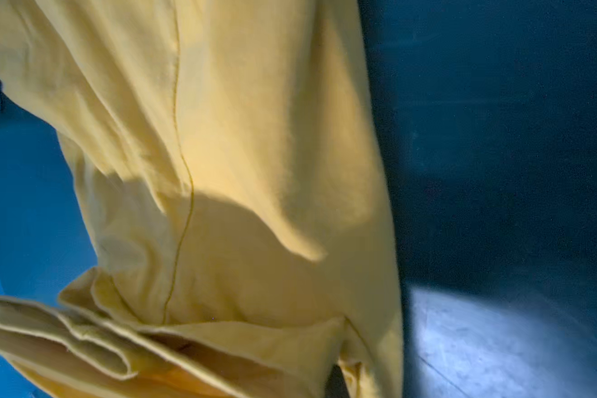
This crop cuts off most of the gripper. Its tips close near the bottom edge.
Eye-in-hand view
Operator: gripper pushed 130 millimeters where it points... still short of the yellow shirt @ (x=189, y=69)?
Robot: no
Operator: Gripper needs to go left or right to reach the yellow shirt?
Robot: Confirmed: left.
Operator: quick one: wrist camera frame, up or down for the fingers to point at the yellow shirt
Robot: Up, in the image.
